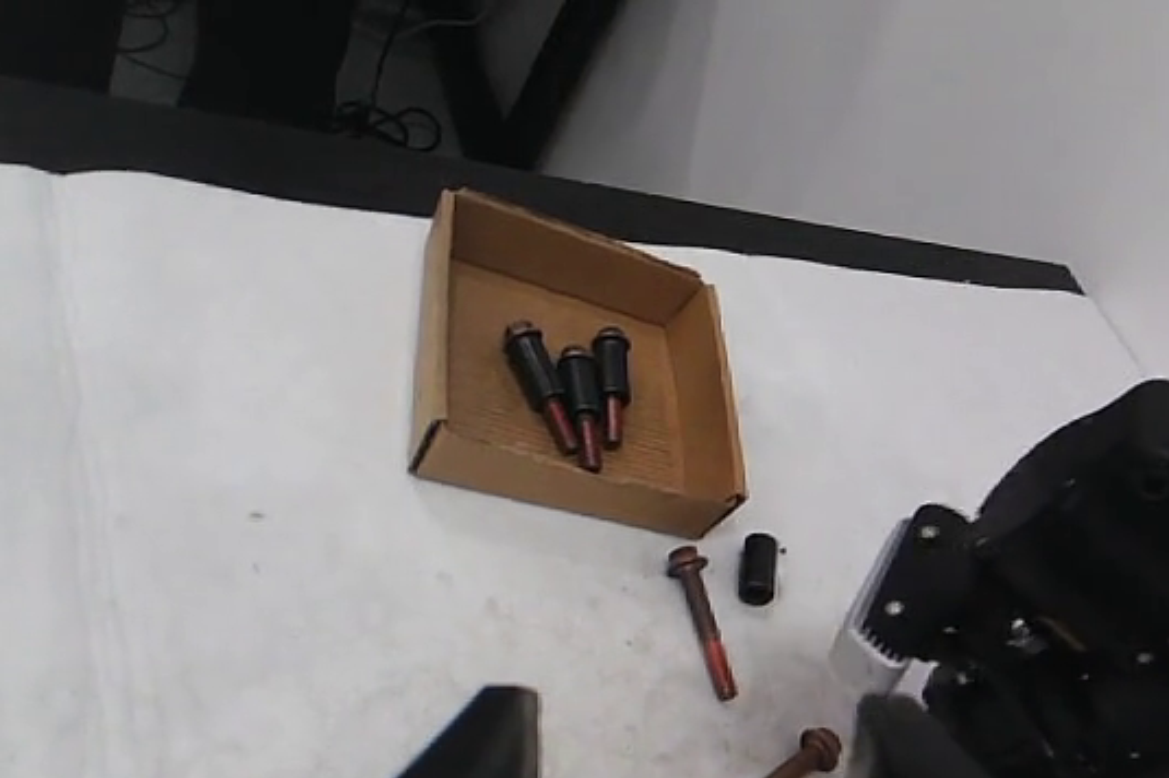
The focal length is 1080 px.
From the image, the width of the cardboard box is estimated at 160 mm.
